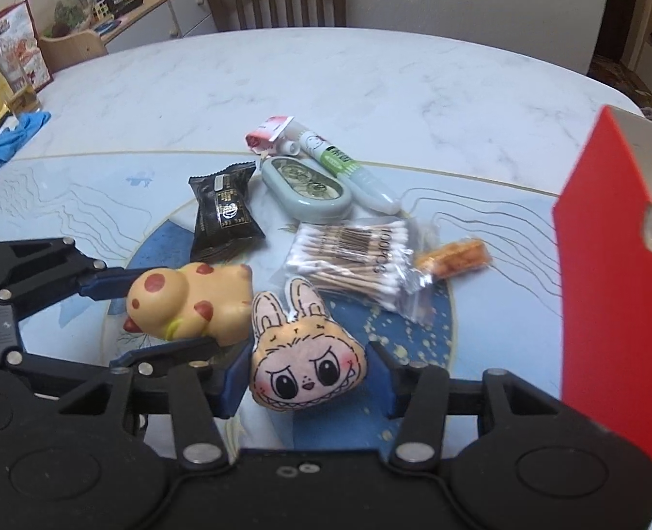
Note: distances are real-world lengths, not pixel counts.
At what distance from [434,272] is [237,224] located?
0.441ft

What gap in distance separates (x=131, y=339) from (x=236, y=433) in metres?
0.102

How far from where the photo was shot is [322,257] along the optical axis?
21.9 cm

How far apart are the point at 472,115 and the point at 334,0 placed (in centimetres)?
81.4

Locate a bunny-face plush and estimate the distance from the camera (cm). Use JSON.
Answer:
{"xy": [306, 361], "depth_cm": 13.3}

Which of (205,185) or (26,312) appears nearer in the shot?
(26,312)

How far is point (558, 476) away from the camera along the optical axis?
4.2 cm

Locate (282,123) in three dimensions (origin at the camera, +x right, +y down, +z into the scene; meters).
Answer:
(-0.036, -0.118, 0.285)

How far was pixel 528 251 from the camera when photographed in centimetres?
23.4

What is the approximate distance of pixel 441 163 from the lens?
0.933 ft

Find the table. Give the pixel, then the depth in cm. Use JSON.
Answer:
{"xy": [318, 80], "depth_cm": 37.1}

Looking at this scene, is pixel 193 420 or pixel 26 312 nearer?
pixel 193 420

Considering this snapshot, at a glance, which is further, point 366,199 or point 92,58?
point 92,58

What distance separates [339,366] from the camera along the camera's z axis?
13.5cm

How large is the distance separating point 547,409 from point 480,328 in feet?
0.493

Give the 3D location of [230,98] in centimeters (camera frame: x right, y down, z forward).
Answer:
(-10.7, -19.0, 36.9)

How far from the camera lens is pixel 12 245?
0.142 metres

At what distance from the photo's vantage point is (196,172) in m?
0.305

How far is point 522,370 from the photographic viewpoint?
0.191 m
